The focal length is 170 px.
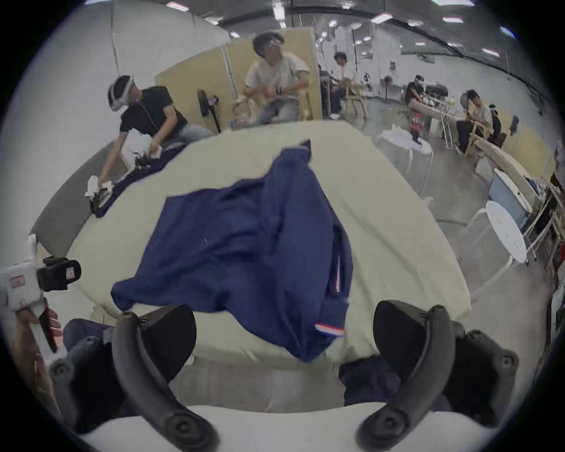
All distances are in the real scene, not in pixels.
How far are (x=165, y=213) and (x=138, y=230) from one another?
140 mm

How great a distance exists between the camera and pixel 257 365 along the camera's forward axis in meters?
0.197

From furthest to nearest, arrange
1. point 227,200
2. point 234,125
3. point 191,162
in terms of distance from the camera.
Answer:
1. point 234,125
2. point 191,162
3. point 227,200

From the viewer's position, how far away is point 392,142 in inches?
27.40

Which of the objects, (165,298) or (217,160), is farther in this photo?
(217,160)

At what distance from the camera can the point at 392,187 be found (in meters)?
0.405

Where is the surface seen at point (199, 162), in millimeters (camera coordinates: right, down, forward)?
(-403, -311, 718)

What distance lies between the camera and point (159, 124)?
1025 mm

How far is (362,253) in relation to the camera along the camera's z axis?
29.1 cm

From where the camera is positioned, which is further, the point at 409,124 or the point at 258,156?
the point at 409,124

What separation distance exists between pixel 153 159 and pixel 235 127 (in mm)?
980

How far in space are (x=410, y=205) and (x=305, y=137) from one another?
565mm

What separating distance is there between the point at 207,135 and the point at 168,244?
1.084 m

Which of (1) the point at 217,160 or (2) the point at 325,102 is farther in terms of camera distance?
(2) the point at 325,102

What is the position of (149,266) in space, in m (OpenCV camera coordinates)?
(-0.321, 0.097, 0.316)

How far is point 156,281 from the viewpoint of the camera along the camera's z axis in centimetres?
28.9

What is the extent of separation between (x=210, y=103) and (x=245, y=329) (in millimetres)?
2152

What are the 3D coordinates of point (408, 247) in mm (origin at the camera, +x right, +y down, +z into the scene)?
(256, 42, 279)

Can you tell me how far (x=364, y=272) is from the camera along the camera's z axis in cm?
26.5

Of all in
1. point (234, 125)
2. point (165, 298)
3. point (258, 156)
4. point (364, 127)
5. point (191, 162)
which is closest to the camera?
point (165, 298)

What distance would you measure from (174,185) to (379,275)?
30.41 inches

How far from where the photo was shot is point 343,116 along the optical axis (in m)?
2.630

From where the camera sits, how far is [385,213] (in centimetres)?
34.7
